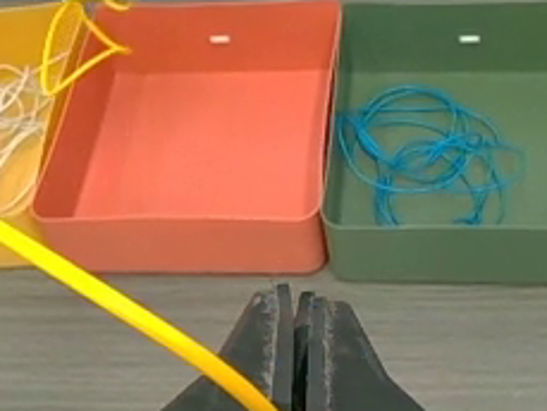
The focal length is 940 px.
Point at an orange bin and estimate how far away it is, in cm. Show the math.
Location: (185, 163)
Opposite edges: (53, 135), (328, 135)
Size in the image = 328 - 53 = 275 px
True size ≈ 19.0 cm
Depth = focal length × true size / size in the image = 940 × 19.0 / 275 = 64.9 cm
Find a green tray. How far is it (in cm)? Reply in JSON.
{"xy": [529, 63], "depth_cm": 68.7}
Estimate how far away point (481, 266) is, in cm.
56.5
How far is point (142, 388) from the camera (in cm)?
55.8
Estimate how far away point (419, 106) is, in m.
0.68
